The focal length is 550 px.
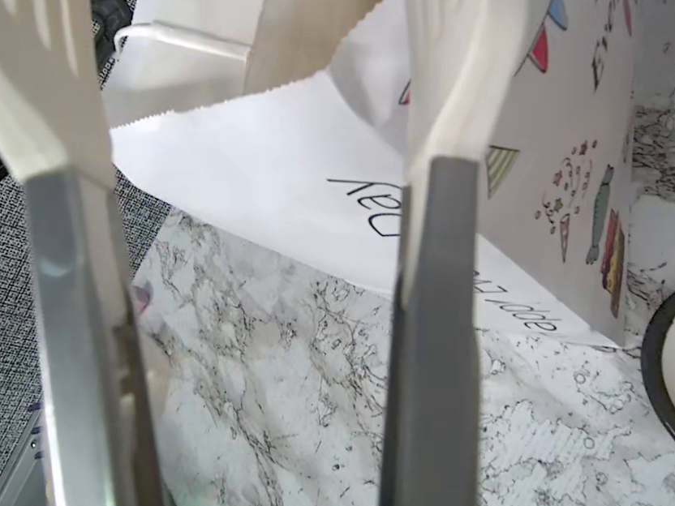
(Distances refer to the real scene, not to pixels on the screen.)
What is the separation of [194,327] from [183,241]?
9.9 centimetres

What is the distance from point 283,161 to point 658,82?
0.939ft

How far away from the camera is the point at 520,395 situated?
13.69 inches

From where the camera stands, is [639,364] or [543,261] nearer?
[543,261]

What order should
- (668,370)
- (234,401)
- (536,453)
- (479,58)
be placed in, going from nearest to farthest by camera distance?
(479,58), (668,370), (536,453), (234,401)

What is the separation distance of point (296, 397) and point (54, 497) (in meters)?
0.390

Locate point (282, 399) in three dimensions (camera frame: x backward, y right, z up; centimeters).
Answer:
(-45.5, -4.8, -10.8)

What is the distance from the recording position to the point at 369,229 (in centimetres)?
18.7

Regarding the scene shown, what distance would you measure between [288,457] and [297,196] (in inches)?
12.22

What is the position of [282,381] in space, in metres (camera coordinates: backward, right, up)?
(-0.460, -0.048, -0.096)

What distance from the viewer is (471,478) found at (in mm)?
69

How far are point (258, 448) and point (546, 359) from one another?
0.236m

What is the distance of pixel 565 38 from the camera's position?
177 millimetres

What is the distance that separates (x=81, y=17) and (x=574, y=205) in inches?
7.79

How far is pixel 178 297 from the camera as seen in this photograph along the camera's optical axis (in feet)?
1.884

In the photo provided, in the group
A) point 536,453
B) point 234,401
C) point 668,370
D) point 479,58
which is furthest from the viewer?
point 234,401

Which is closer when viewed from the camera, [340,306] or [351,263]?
[351,263]

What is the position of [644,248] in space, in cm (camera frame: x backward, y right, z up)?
(-32.5, 16.8, 0.5)

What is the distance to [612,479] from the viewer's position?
31.2cm

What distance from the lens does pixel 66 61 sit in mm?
71

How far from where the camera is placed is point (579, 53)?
0.189 meters

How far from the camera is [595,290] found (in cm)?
27.1

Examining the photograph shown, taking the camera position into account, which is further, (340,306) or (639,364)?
(340,306)
